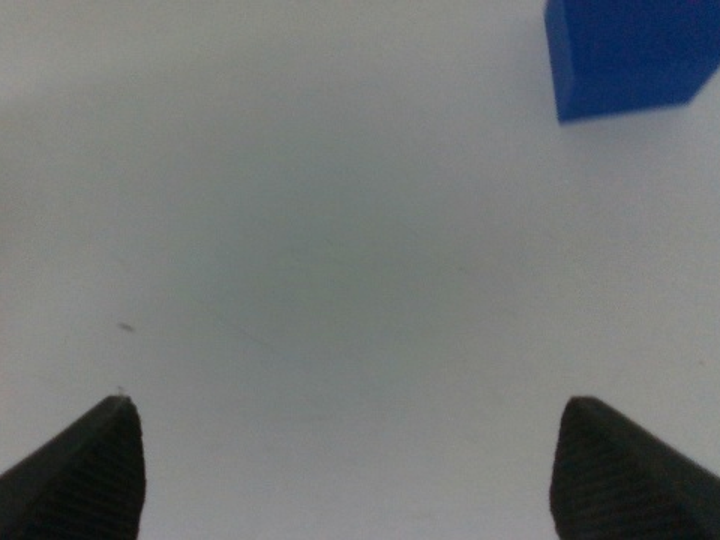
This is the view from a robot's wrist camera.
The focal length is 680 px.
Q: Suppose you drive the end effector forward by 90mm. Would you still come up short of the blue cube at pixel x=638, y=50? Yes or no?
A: Yes.
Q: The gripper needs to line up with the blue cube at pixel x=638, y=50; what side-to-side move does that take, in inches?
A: 4.1in to the right.
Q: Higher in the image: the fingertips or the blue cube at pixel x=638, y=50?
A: The blue cube at pixel x=638, y=50.
